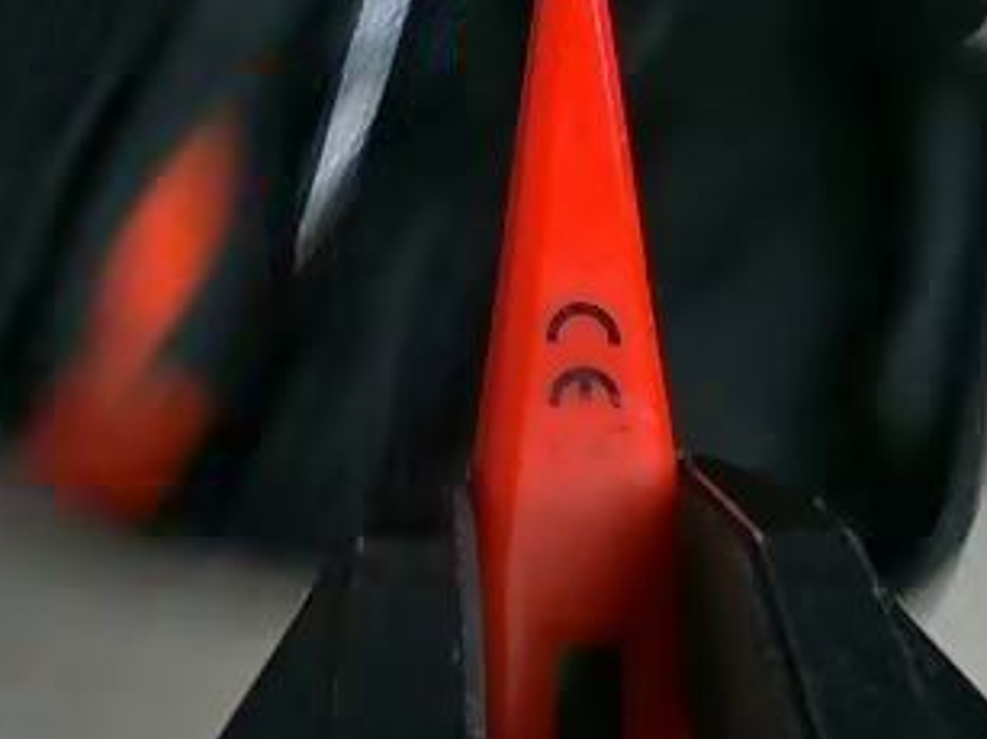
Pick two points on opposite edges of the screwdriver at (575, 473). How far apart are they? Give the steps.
Actual size ≈ 1.5 cm
Opposite edges: (473, 476), (676, 472)
Size in pixels = √((676 - 473)² + (476 - 472)²) = 203 px
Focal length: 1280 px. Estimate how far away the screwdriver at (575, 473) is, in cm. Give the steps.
Depth = focal length · actual size / size in pixels = 1280 · 1.5 / 203 = 9.5 cm
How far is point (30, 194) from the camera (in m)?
0.17
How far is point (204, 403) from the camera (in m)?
0.17
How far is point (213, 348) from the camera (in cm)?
16.8
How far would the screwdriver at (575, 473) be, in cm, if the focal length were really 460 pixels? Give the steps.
Depth = focal length · actual size / size in pixels = 460 · 1.5 / 203 = 3.4 cm
